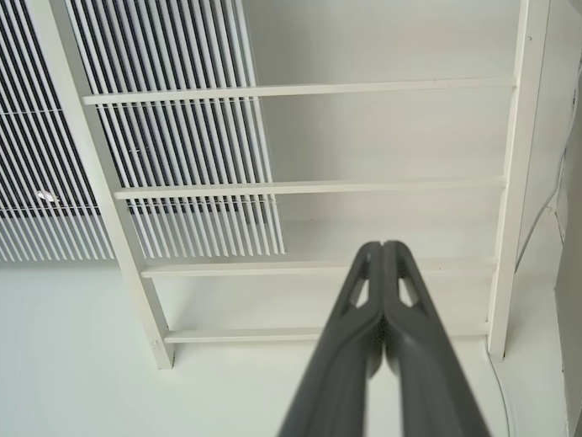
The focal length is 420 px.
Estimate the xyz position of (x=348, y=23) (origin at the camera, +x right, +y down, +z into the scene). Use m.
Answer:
(0.134, -0.454, 0.943)

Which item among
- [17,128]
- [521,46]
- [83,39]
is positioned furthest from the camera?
[17,128]

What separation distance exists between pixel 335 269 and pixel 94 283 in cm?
77.4

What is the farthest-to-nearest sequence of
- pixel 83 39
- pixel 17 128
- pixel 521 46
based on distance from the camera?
pixel 17 128, pixel 83 39, pixel 521 46

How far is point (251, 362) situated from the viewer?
1120 millimetres

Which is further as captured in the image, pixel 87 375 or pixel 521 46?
pixel 87 375

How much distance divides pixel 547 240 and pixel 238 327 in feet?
2.86

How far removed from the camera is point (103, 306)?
50.51 inches

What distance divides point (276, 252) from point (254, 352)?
0.28 m

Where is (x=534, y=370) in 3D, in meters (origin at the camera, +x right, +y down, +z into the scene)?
(0.606, 0.384, 0.935)

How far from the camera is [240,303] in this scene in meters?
1.16

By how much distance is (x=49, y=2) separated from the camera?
815mm

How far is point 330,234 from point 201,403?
21.64 inches

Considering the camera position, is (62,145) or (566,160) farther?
(62,145)

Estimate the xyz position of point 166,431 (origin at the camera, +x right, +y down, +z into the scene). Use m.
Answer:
(-0.310, 0.538, 1.107)

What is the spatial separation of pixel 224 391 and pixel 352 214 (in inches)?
22.58

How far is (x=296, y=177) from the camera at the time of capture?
3.753 feet

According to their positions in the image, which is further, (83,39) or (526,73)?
(83,39)

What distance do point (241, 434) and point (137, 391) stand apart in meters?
0.31

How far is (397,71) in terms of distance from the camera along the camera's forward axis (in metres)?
0.96

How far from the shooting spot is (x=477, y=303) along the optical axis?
1.00 m

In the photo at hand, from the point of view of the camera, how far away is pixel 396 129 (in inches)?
40.41

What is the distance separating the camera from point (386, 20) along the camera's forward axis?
0.92 metres
